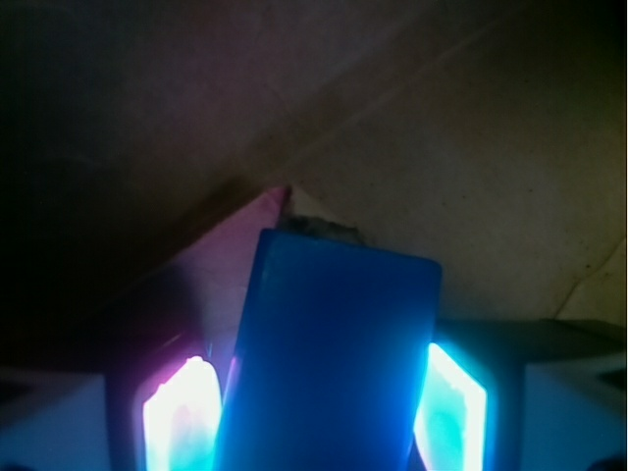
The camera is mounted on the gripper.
the spot at [313, 71] distance from viewpoint (centimeters)	8
the blue block seen at [330, 363] range from camera (centimeters)	6
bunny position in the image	Can't see any bunny.
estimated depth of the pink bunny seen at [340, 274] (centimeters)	Not in frame.
